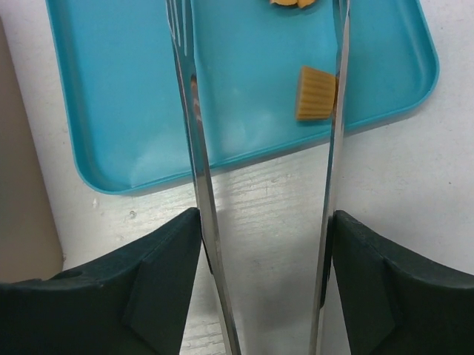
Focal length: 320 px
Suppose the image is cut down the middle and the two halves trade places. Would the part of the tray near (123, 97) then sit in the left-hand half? No.
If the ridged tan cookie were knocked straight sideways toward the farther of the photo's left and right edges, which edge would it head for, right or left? Left.
